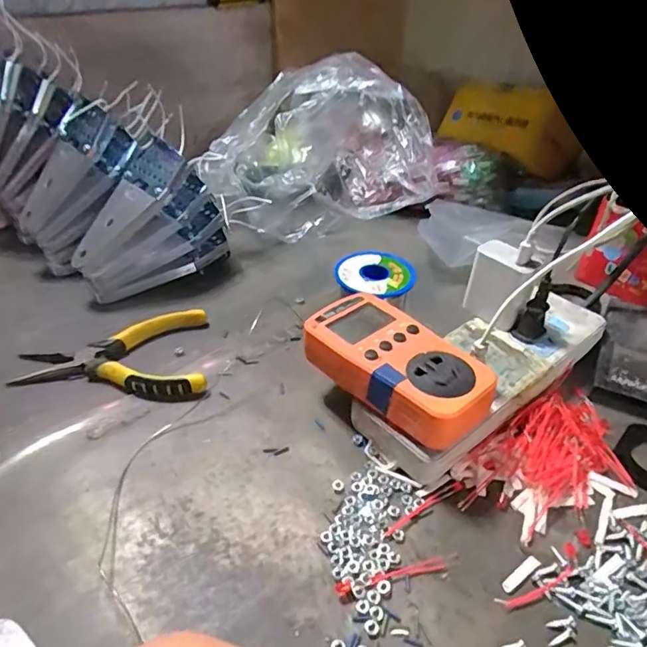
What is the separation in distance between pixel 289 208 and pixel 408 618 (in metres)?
0.44

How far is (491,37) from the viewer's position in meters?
0.71

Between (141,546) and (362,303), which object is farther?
(362,303)

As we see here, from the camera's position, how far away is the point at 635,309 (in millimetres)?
458

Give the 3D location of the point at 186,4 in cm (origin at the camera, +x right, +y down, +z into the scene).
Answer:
(-16.0, -37.2, 59.9)

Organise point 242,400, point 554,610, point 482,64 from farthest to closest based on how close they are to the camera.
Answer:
1. point 482,64
2. point 242,400
3. point 554,610

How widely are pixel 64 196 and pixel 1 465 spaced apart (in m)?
0.27

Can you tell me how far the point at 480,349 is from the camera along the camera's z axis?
0.34 meters

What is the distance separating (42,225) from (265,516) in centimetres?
37.9

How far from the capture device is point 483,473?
331 millimetres

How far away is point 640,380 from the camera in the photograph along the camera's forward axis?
0.39 meters

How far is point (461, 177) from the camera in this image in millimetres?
602

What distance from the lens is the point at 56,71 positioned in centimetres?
49.9

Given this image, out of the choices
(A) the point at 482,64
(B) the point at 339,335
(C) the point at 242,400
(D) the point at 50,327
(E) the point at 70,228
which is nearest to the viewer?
(B) the point at 339,335

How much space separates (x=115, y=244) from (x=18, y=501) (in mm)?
235

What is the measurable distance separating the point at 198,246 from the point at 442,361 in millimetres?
280

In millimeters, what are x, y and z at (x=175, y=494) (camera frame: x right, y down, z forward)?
(-93, 107, 322)

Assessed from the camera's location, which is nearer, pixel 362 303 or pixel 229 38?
pixel 362 303

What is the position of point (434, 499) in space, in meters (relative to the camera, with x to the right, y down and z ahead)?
(0.069, 0.110, 0.321)

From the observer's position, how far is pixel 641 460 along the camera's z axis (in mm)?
349

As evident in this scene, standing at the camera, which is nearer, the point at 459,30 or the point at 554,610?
the point at 554,610

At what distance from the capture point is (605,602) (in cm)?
27.3

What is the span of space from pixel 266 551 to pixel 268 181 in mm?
408
